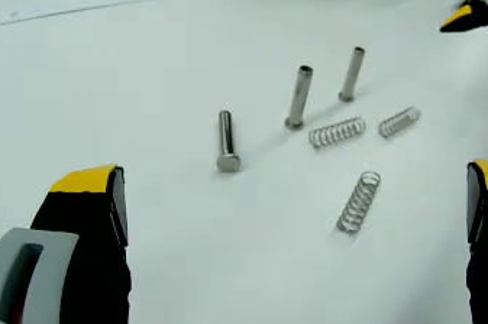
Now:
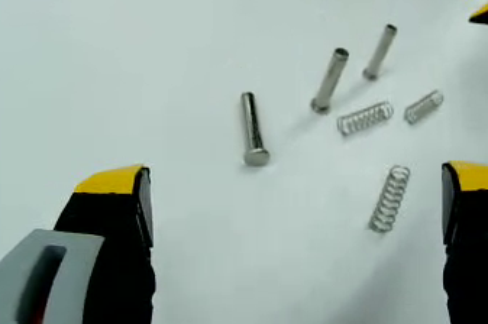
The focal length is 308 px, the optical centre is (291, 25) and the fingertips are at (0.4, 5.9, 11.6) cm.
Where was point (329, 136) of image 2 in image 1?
[301, 149]
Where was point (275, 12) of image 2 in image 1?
[257, 47]
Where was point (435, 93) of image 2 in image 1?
[411, 109]
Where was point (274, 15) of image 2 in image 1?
[255, 50]
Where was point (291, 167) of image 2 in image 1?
[264, 175]
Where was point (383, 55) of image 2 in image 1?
[355, 77]
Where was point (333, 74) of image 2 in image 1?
[302, 91]
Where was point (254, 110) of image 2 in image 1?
[230, 126]
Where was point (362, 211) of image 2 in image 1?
[331, 214]
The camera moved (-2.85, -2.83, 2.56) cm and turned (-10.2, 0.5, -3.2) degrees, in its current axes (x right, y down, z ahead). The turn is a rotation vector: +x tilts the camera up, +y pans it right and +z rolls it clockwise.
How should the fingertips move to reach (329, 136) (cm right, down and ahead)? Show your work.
In image 1: (301, 149)
Lens distortion: small
With the camera's turn undone = (301, 149) rotated by (10.2, -0.5, 3.2) degrees = (293, 89)
Shift in y = 89 − 136 = -47 px
Pixels from centre = 89 − 25 = 64 px
Depth = (focal length × move down − pixels from centre × move ahead) / shift = (308 × (-2.83) − 64 × 2.56) / (-47) = (-871.64 − 163.84) / (-47) = -1035.48 / (-47) = 22.0 cm
Right of the camera ≈ 2.8 cm
Down from the camera ≈ 8.4 cm
From the fingertips = (right, down, depth) − fingertips = (2.8, 8.4, 22.0) − (0.4, 5.9, 11.6) = (2.4, 2.5, 10.4) cm
Would the fingertips close on that exact spot? no
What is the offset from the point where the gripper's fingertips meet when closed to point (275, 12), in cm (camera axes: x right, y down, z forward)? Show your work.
In image 1: (257, 47)
Lens distortion: small
With the camera's turn undone = (257, 47) rotated by (10.2, -0.5, 3.2) degrees = (254, -10)
Shift in y = -10 − 12 = -22 px
Pixels from centre = -10 − 25 = -35 px
Depth = (focal length × move down − pixels from centre × move ahead) / shift = (308 × (-2.83) − (-35) × 2.56) / (-22) = (-871.64 − (-89.6)) / (-22) = -782.04 / (-22) = 35.5 cm
Right of the camera = (x − centre x) × depth / focal length = (275 − 291) × 35.5 / 308 = -1.8 cm
Down from the camera = (y − centre y) × depth / focal length = (12 − 25) × 35.5 / 308 = -1.5 cm
From the fingertips = (right, down, depth) − fingertips = (-1.8, -1.5, 35.5) − (0.4, 5.9, 11.6) = (-2.2, -7.4, 23.9) cm
Would the fingertips close on that exact spot? no
